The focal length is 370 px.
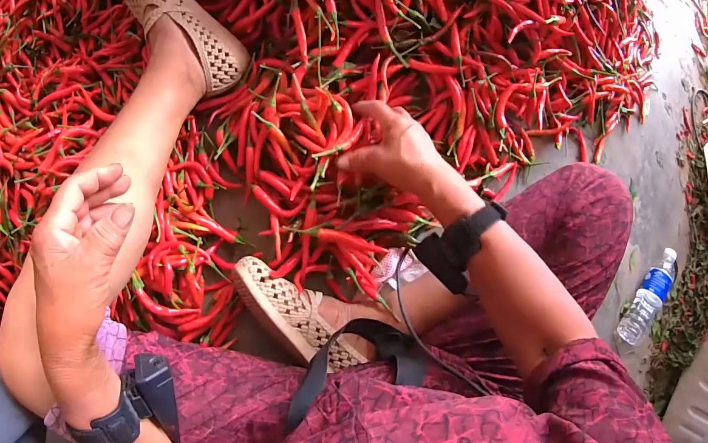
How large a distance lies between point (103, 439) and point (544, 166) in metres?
0.64

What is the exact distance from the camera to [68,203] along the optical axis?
19.8cm

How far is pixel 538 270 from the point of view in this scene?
30.4 cm

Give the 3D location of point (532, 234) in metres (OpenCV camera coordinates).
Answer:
(0.204, 0.013, 0.390)

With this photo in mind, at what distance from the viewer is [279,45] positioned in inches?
18.06

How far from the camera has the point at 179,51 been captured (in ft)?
1.24

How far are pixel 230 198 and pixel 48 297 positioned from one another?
31.7cm

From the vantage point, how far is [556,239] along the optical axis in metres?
0.38

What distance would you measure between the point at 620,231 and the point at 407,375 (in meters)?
0.30

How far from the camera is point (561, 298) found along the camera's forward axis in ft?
0.94

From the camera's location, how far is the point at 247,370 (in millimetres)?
375

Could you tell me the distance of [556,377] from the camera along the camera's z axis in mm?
248

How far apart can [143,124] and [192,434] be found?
33.5 cm

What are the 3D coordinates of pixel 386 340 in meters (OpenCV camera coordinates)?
(0.042, 0.148, 0.451)

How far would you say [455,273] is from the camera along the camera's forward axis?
37.5cm

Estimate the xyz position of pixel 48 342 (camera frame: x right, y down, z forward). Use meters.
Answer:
(-0.200, 0.079, 0.175)

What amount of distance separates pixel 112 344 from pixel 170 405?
0.08 metres
